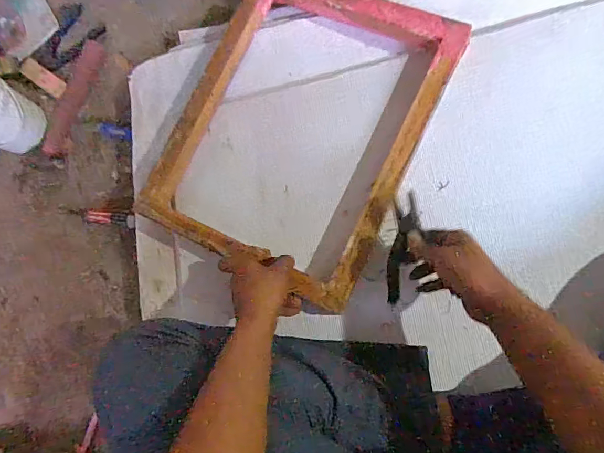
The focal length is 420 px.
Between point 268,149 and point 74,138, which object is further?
point 74,138

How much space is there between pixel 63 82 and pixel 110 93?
90 millimetres

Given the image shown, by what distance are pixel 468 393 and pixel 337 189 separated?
0.332m

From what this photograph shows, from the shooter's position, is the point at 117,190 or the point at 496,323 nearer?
the point at 496,323

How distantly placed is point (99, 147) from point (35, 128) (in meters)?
0.113

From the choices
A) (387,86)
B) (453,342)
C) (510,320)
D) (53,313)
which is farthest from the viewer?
(53,313)

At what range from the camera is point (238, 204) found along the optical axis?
662mm

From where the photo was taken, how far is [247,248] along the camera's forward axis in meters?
0.602

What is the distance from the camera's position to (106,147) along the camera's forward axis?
0.768 metres

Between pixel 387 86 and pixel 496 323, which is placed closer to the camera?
pixel 496 323

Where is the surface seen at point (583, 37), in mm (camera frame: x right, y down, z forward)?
(408, -275, 622)

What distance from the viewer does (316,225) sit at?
25.46 inches

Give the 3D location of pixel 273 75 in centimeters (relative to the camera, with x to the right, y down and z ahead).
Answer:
(-4.8, -24.8, 68.3)

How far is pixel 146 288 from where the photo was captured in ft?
2.161

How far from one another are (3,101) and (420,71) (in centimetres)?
67.5

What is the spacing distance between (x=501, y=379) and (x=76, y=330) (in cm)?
64.5

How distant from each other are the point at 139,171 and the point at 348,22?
16.53 inches

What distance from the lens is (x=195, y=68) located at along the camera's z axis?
2.352 ft

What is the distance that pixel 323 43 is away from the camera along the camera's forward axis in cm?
68.0

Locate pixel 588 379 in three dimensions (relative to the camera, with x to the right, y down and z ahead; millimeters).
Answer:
(263, 141, 395)

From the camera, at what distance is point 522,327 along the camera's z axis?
0.451 meters

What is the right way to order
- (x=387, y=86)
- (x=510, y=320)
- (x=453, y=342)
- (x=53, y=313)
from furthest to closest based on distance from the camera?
(x=53, y=313), (x=387, y=86), (x=453, y=342), (x=510, y=320)

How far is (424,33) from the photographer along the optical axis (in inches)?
23.67
